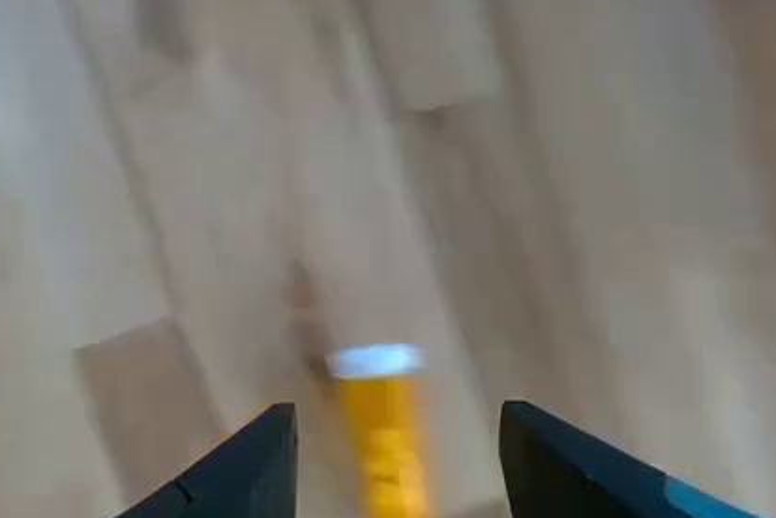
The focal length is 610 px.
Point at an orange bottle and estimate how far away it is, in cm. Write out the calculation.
Pixel: (383, 436)
Opposite edges: (350, 443), (423, 438)
Size in pixels = sqrt((423 - 350)**2 + (443 - 438)**2) = 73 px
Real size ~ 2.7 cm
Distance from the camera = focal length * real size / size in pixels = 610 * 2.7 / 73 = 22.6 cm
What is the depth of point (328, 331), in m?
0.219
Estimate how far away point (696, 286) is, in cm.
23.3
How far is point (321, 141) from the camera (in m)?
0.218
